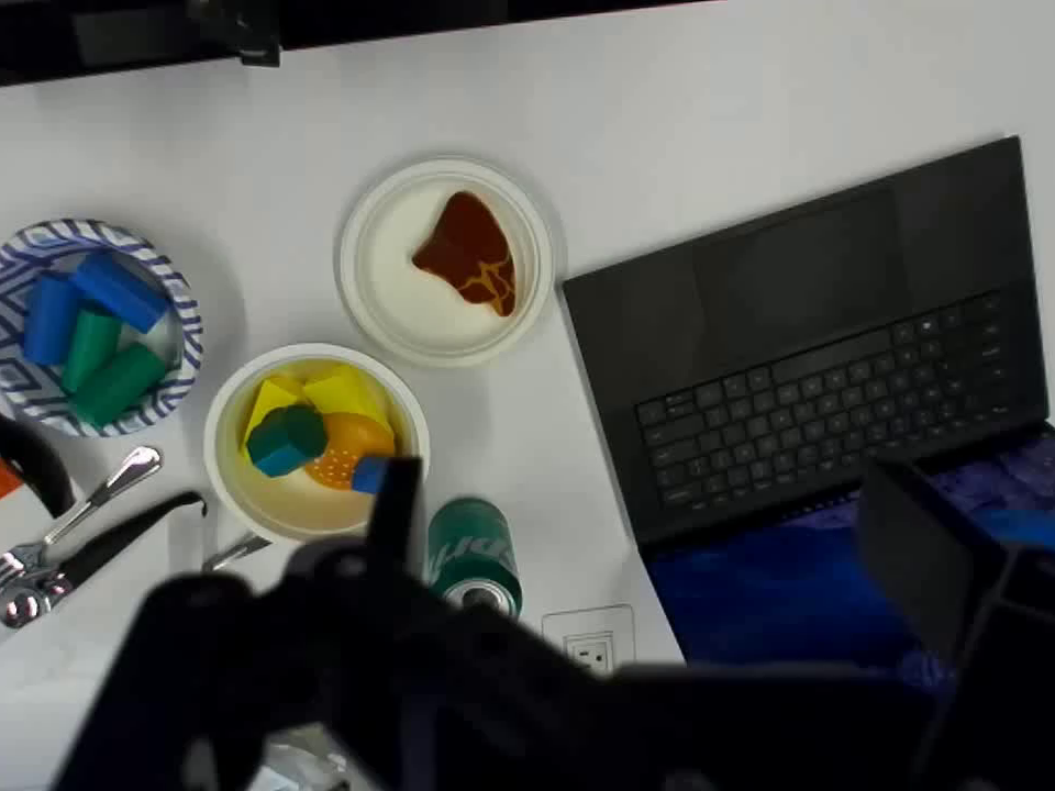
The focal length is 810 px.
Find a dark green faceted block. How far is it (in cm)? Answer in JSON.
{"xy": [286, 439], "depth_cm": 54.6}
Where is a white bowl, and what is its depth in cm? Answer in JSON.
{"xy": [251, 507], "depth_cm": 58.5}
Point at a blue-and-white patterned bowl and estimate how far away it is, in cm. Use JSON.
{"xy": [3, 264], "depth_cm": 52.6}
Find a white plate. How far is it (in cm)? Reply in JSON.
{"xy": [393, 290], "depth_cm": 59.3}
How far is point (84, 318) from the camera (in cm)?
54.9
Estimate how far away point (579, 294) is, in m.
0.602
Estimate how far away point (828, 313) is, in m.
0.622
